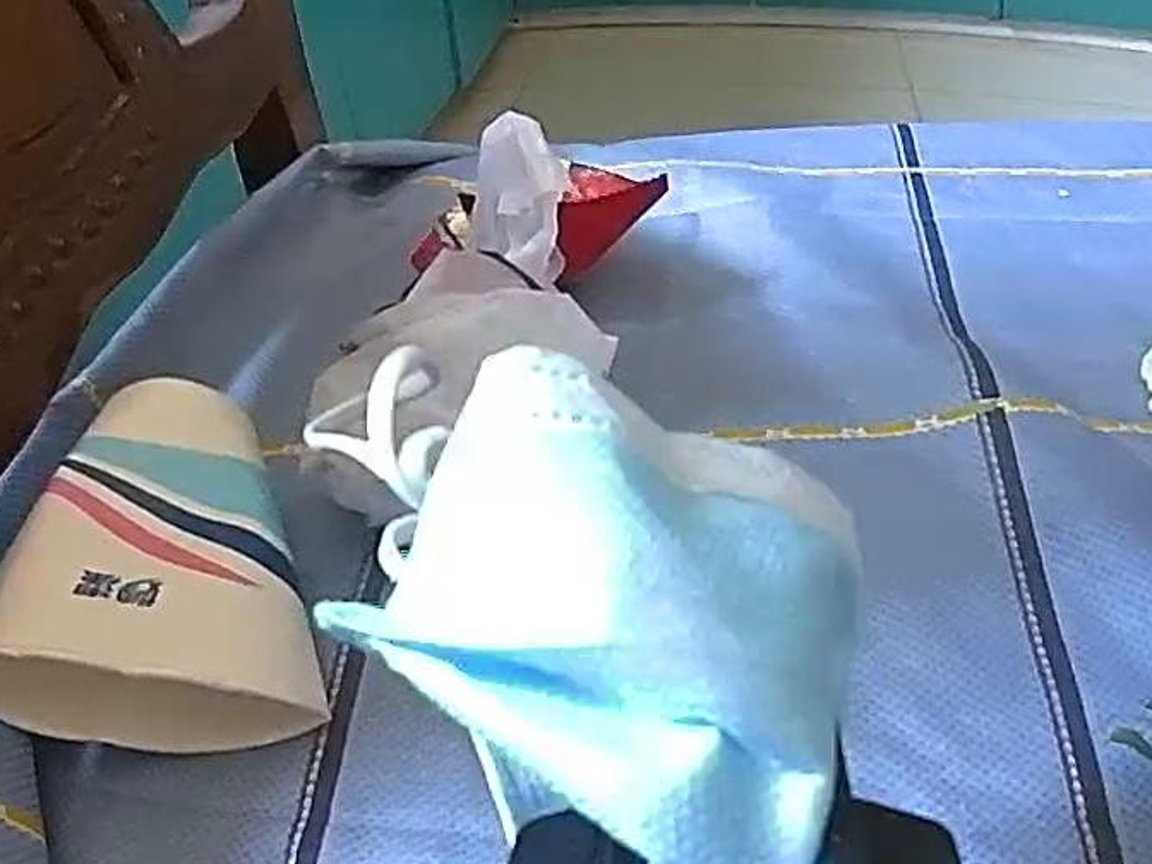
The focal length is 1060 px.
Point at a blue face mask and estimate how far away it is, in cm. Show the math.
Location: (621, 600)
Edges: (402, 678), (838, 728)
Size in the image = sqrt((838 - 402)^2 + (728 - 678)^2) = 439 px
Actual size: about 4.2 cm
Depth = focal length * actual size / size in the image = 1060 * 4.2 / 439 = 10.1 cm
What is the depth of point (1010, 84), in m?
1.574
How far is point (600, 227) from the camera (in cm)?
33.1
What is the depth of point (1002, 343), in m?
0.320
